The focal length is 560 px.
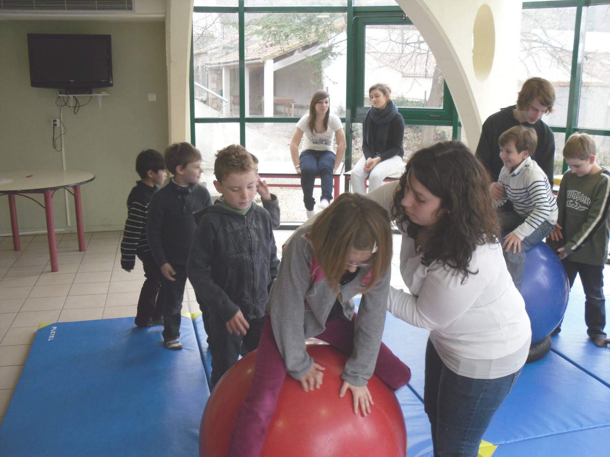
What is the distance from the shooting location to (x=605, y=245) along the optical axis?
12.2 ft

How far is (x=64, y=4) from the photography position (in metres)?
6.14

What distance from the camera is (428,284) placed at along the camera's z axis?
178cm

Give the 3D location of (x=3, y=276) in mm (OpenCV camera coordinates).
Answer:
(-2842, 449, 5281)

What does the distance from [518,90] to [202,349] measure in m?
5.07

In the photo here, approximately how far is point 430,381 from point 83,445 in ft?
5.52

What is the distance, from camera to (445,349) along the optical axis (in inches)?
74.2

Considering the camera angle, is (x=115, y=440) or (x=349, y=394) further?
(x=115, y=440)

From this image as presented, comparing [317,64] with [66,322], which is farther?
[317,64]

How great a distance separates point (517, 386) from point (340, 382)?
71.6 inches

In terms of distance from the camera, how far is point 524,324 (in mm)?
1873

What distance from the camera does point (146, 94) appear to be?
6.82 m

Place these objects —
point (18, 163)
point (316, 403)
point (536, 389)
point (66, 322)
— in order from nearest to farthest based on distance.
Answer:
1. point (316, 403)
2. point (536, 389)
3. point (66, 322)
4. point (18, 163)

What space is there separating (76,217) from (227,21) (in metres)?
2.93

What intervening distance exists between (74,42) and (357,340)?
19.3ft

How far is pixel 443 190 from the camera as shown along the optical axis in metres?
1.69

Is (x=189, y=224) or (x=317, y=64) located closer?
(x=189, y=224)

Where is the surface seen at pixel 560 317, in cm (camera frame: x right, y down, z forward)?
(160, 56, 351)

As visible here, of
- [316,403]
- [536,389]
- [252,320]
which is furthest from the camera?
[536,389]

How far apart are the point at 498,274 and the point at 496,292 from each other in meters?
0.06

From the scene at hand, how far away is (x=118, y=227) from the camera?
7145mm

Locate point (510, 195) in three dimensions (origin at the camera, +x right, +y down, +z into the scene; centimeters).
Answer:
(123, -20, 336)

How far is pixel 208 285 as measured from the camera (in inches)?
98.0
